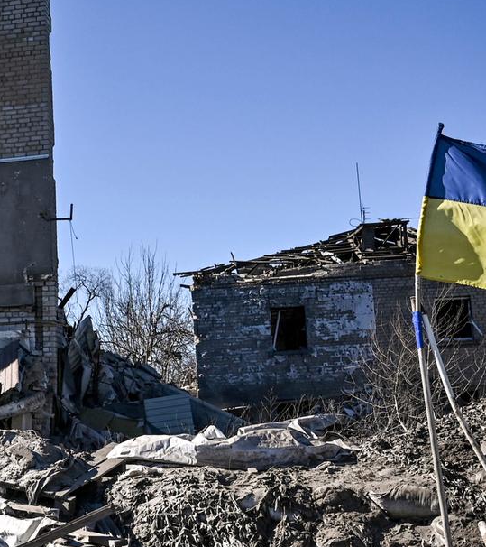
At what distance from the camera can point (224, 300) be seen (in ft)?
65.4

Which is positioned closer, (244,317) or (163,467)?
(163,467)

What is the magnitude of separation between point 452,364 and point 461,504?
945 cm

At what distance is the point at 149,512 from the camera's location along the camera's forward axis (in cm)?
1023

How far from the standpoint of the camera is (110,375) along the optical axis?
18437 mm

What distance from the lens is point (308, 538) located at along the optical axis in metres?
9.75

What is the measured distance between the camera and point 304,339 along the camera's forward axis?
2093 centimetres

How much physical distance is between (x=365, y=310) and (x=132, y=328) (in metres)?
18.4

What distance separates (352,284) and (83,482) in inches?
398

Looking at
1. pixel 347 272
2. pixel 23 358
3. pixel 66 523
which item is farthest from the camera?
pixel 347 272

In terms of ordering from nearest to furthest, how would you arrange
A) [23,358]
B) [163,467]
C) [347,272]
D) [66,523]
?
[66,523]
[163,467]
[23,358]
[347,272]

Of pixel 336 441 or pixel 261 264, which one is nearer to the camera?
pixel 336 441

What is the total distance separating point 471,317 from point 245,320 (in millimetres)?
4670

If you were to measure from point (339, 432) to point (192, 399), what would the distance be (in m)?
3.90

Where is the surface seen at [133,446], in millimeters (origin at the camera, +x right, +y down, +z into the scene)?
(-1293, 2053, 11561)

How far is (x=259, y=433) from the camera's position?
11471mm

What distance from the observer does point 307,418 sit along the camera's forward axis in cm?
1310

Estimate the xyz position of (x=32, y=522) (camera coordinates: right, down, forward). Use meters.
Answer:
(-1.92, 2.27, 8.98)

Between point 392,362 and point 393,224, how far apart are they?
13.5 ft

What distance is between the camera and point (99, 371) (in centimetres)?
1809

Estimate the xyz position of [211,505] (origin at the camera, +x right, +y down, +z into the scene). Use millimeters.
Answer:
(-324, 2429, 10156)

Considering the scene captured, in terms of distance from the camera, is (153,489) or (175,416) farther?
(175,416)

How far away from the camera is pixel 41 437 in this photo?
39.6 ft
